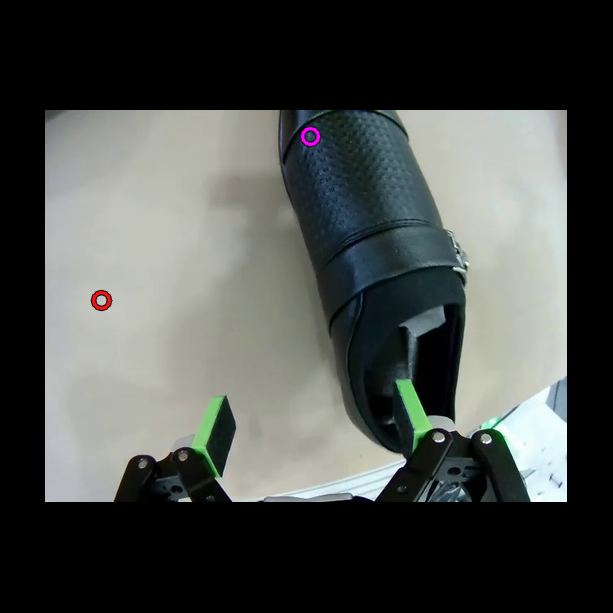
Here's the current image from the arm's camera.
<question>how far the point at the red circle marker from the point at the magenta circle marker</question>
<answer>0.177 m</answer>
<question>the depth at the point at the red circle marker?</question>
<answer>0.178 m</answer>
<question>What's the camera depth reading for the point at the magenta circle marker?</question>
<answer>0.140 m</answer>
